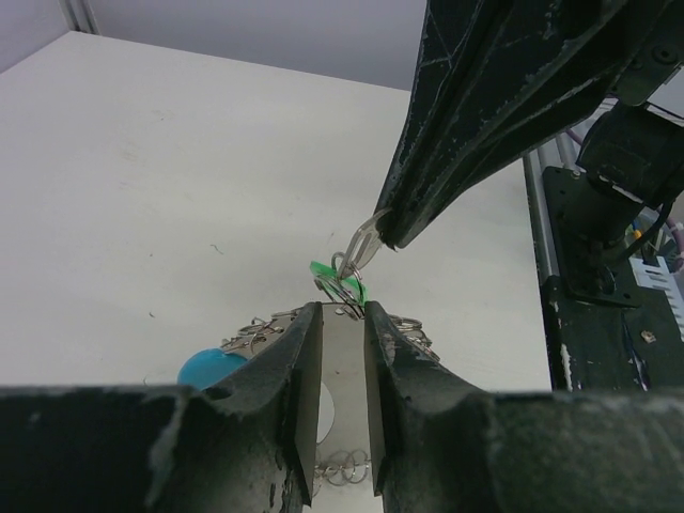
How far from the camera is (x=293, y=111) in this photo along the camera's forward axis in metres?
0.56

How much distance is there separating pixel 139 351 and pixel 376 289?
0.656 feet

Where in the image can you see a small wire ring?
(345, 305)

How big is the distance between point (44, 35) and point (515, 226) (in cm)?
73.8

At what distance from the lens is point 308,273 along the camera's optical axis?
0.38 metres

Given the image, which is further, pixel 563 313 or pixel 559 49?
pixel 563 313

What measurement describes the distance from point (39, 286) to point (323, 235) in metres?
0.25

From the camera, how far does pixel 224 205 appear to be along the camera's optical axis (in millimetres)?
429

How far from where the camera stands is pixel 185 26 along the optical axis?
0.67m

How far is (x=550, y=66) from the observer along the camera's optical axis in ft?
0.28

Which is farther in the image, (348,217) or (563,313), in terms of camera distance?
(348,217)

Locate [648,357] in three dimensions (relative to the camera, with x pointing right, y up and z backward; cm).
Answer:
(25.4, -8.6, -34.9)

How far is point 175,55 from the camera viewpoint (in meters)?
0.63

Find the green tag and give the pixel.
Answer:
[357,286]

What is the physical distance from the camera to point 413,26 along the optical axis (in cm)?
61.4

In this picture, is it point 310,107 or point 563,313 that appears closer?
point 563,313

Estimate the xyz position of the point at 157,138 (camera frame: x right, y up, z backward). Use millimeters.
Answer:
(-227, 139, -493)

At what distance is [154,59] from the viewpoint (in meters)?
0.62

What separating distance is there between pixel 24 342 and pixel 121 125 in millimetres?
295
